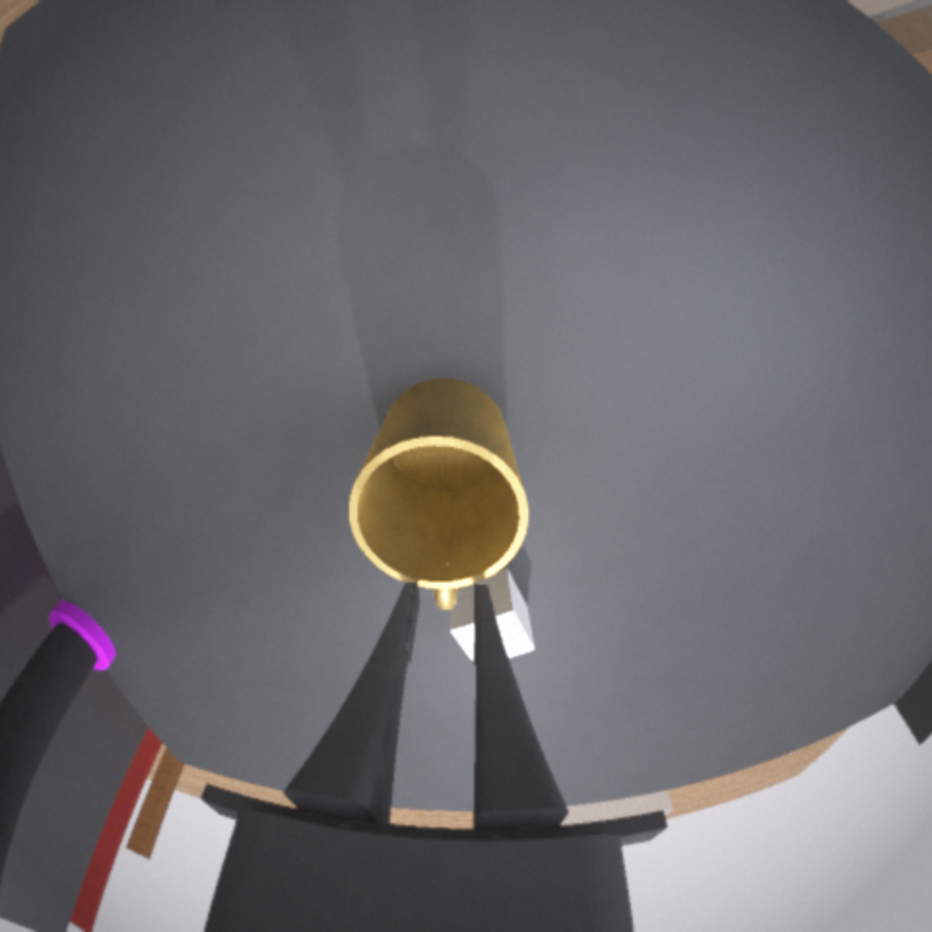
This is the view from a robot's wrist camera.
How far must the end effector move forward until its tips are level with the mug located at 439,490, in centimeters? Approx. 7.9 centimeters.
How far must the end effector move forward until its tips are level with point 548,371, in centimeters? Approx. 8.5 centimeters.
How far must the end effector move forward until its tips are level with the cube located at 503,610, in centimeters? Approx. 4.7 centimeters.
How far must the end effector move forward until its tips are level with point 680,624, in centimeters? Approx. 8.9 centimeters.
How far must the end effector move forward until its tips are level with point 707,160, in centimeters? Approx. 8.9 centimeters.
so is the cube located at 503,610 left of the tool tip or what No.
